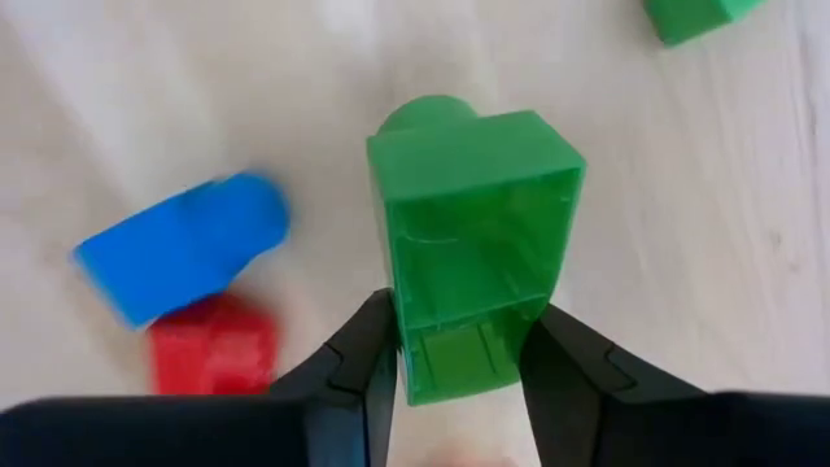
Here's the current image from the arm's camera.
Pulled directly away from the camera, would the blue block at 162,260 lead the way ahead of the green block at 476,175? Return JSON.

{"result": "yes"}

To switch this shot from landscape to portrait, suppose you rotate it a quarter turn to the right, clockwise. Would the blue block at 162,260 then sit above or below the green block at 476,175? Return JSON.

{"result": "above"}

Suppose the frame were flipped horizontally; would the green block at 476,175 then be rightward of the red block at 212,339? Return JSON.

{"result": "no"}

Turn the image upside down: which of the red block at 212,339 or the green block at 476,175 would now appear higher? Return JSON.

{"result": "the red block"}

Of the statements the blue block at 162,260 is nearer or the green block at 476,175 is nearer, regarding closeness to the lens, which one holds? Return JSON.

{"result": "the green block is nearer"}

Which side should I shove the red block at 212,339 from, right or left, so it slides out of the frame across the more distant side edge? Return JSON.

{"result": "left"}

